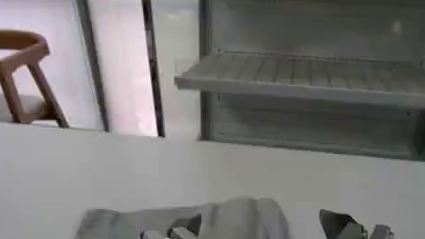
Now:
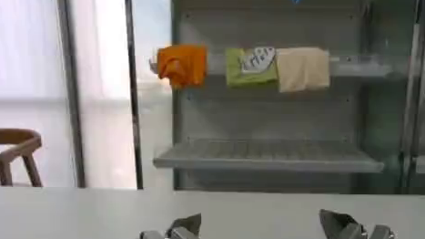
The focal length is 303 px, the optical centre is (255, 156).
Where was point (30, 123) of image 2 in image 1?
[33, 24]
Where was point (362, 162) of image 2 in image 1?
out of view
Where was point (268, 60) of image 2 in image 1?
out of view
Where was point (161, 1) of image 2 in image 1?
out of view
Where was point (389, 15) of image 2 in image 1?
out of view
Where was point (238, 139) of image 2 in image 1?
[281, 54]
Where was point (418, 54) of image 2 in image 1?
out of view
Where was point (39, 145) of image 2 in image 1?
[46, 52]
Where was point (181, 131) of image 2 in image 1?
[210, 41]
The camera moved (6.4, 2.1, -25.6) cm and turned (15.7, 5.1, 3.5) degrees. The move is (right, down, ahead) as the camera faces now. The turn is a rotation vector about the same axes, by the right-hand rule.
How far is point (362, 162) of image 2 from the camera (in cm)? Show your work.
Same point in image 1: out of view, so can't triangulate
Estimated depth ~ 115.9 cm
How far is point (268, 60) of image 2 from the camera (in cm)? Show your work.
Same point in image 1: out of view, so can't triangulate
Estimated depth ~ 109.4 cm
